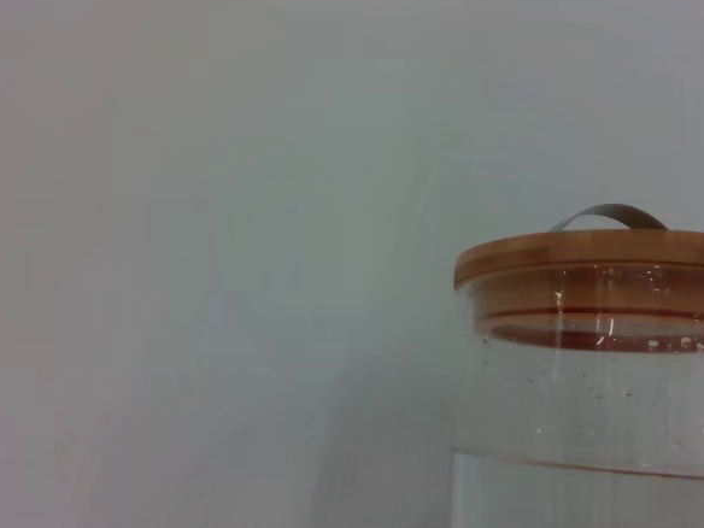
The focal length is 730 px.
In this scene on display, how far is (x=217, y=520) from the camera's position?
1.225 ft

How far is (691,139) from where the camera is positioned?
0.437 m

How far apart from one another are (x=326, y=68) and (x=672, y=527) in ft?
0.977

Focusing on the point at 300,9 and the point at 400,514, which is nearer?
the point at 400,514

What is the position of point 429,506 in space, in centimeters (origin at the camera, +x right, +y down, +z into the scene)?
(4.1, 12.7, 38.3)

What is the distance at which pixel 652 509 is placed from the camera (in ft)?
0.861

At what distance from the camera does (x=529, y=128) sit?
431mm

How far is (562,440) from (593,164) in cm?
20.6

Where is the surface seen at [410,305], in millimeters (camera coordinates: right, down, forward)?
(32, 23, 404)

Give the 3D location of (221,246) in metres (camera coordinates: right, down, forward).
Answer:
(-0.072, -0.010, 0.404)

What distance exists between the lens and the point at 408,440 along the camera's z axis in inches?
15.31

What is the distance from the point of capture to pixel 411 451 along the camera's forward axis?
0.388 meters

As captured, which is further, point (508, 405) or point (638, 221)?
point (638, 221)

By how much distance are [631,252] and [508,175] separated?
0.515 ft

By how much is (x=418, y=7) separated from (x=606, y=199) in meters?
0.159

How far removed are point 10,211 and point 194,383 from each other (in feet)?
0.450

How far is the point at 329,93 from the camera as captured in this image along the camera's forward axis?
0.428 meters

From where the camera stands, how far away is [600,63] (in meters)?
0.443

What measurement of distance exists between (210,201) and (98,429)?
134 millimetres

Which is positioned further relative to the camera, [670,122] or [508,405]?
[670,122]

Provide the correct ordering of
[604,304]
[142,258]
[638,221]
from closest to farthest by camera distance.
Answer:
[604,304], [638,221], [142,258]

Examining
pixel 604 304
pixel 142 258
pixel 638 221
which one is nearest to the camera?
pixel 604 304

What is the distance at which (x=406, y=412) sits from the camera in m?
0.392
